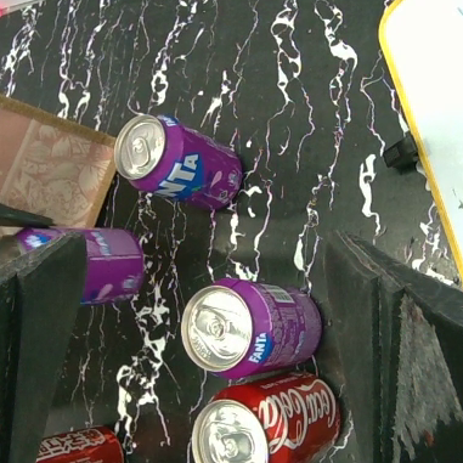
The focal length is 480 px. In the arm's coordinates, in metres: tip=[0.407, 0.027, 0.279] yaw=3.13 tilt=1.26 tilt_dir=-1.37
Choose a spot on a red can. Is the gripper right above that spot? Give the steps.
Red can: at (272, 424)
Spot straight below the gripper: (404, 297)
Error right in the image ≈ -0.061 m
Error up in the image ≈ -0.079 m
Image right, in the arm's axes = (cos(yaw), sin(yaw)) = (cos(3.13), sin(3.13)) = (-1.000, 0.012)
Image up, in the arm's axes = (-sin(yaw), cos(yaw)) = (-0.012, -1.000)
Move = error right × image right + error up × image up = -0.061 × (-1.000, 0.012) + (-0.079) × (-0.012, -1.000) = (0.062, 0.078) m
New position = tip + move = (0.407, 0.027) + (0.062, 0.078) = (0.469, 0.105) m
Length of the move = √(0.062² + 0.078²) = 0.100 m
Lined up (within 0.02 m)? 0.100 ≥ 0.02, so no
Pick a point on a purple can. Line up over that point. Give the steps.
Purple can: at (246, 327)
Spot straight below the gripper: (404, 297)
Error right in the image ≈ -0.074 m
Error up in the image ≈ -0.023 m
Image right, in the arm's axes = (cos(yaw), sin(yaw)) = (cos(3.13), sin(3.13)) = (-1.000, 0.012)
Image up, in the arm's axes = (-sin(yaw), cos(yaw)) = (-0.012, -1.000)
Move = error right × image right + error up × image up = -0.074 × (-1.000, 0.012) + (-0.023) × (-0.012, -1.000) = (0.074, 0.022) m
New position = tip + move = (0.407, 0.027) + (0.074, 0.022) = (0.481, 0.049) m
Length of the move = √(0.074² + 0.022²) = 0.077 m
Lined up already (within 0.02 m)? 0.077 ≥ 0.02, so no
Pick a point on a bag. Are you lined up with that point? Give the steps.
Bag: at (38, 162)
Spot straight below the gripper: (404, 297)
Error right in the image ≈ -0.334 m
Error up in the image ≈ 0.149 m
Image right, in the arm's axes = (cos(yaw), sin(yaw)) = (cos(3.13), sin(3.13)) = (-1.000, 0.012)
Image up, in the arm's axes = (-sin(yaw), cos(yaw)) = (-0.012, -1.000)
Move = error right × image right + error up × image up = -0.334 × (-1.000, 0.012) + 0.149 × (-0.012, -1.000) = (0.332, -0.153) m
New position = tip + move = (0.407, 0.027) + (0.332, -0.153) = (0.739, -0.126) m
Length of the move = √(0.332² + (-0.153)²) = 0.366 m
Lined up (within 0.02 m)? 0.366 ≥ 0.02, so no
